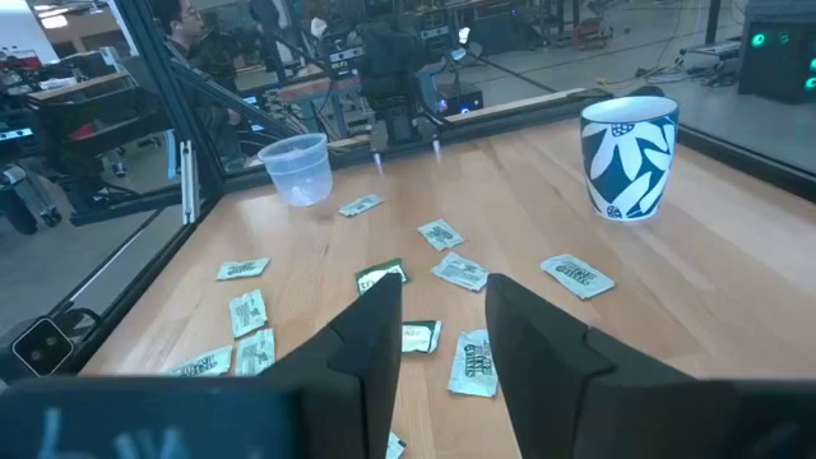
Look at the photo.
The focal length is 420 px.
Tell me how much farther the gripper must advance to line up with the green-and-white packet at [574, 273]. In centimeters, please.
approximately 23.2 centimeters
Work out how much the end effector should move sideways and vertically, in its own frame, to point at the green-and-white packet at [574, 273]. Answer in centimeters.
13.6 centimeters right; 11.0 centimeters down
